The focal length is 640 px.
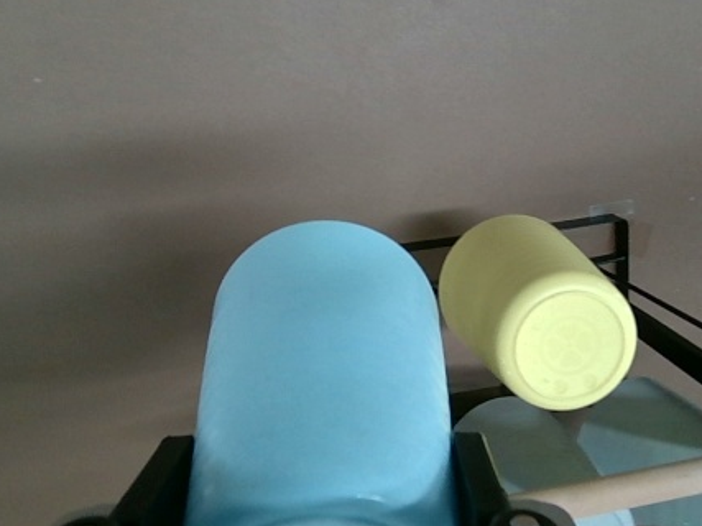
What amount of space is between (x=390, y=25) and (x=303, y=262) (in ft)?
0.78

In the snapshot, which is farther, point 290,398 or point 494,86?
point 494,86

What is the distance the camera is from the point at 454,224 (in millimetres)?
404

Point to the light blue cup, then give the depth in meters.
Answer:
(319, 411), 0.132 meters

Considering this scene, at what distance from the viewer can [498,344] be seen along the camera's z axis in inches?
10.14

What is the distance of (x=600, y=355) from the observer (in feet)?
0.84

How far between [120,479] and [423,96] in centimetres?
30.7

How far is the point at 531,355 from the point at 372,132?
179 mm

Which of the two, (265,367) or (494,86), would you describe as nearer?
(265,367)

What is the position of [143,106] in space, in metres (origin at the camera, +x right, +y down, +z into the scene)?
(-0.116, -0.088, 0.353)

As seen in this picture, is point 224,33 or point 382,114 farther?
point 382,114

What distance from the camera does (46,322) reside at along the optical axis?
38.0 cm

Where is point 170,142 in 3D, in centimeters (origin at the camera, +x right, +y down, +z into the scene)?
(-10.3, -6.9, 36.1)

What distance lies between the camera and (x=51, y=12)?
0.33 m

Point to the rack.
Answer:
(686, 347)

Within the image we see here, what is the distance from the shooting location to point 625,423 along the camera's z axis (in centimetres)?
33.2

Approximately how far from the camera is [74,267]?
373 millimetres

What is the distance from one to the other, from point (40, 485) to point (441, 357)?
34.2 cm

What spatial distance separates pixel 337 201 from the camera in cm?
38.7

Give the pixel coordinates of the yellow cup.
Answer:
(541, 313)
